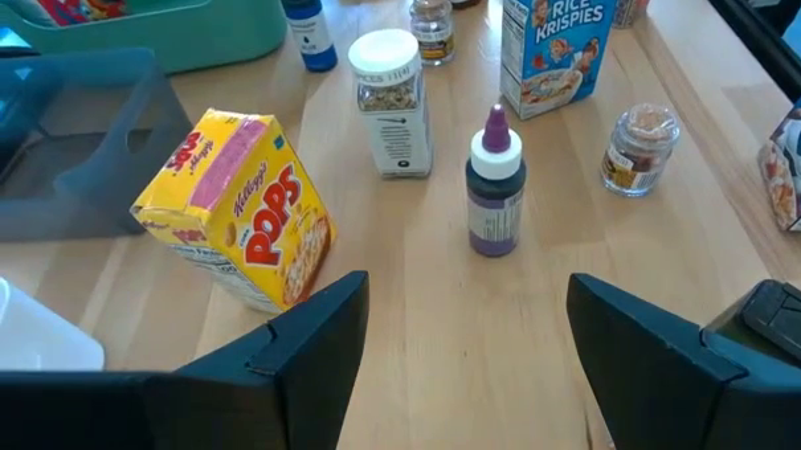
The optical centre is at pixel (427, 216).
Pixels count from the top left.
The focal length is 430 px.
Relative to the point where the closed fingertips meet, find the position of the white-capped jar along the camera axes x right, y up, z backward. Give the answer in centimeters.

[-3.4, 9.6, -17.3]

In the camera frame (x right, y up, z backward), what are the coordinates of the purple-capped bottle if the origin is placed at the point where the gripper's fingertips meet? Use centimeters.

[2.7, 3.3, -13.3]

